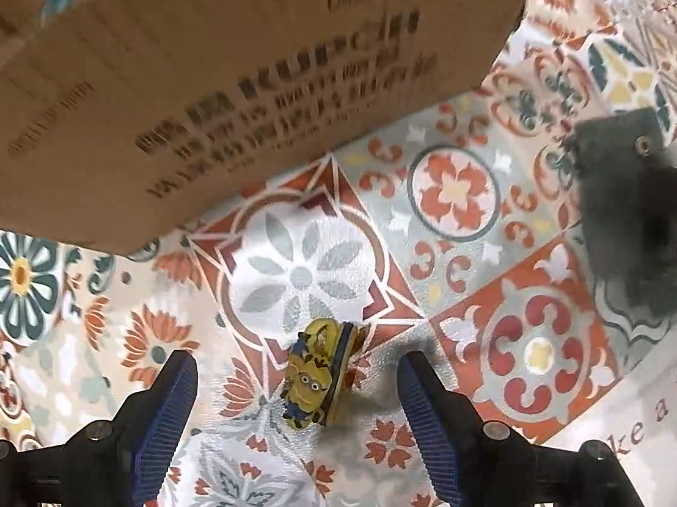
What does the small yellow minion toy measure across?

1.1 inches.

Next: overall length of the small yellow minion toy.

2.2 inches.

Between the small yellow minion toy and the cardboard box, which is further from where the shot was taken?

The small yellow minion toy.

